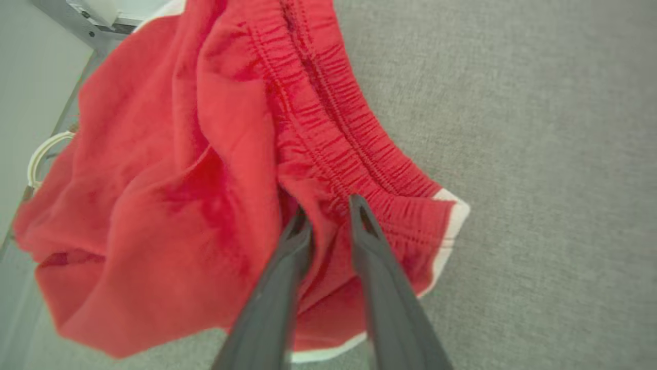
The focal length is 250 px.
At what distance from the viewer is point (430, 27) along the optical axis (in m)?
0.138

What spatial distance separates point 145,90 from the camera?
0.442 ft

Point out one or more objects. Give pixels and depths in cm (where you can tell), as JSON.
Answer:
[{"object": "white ring", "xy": [40, 153]}, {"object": "garment", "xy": [170, 195]}, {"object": "grey cloth table", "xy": [539, 153], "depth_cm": 11.4}]

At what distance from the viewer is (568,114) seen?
117 mm

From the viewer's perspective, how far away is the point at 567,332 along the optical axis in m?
0.097

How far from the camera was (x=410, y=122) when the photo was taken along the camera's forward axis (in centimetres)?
12.4

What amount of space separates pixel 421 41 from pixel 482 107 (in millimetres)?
50

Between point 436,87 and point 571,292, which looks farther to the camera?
point 436,87

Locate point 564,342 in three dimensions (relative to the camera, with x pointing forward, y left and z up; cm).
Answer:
(9.6, -9.6, -6.0)

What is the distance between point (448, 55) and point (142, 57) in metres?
0.171

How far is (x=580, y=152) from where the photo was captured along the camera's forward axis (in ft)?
0.367

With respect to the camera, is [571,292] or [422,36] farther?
[422,36]

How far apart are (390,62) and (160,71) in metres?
0.126

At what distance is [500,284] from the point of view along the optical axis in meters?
0.103

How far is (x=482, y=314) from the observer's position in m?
0.102

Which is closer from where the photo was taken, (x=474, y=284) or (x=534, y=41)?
(x=474, y=284)

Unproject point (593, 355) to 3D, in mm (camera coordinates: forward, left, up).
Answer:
(94, -108, -65)
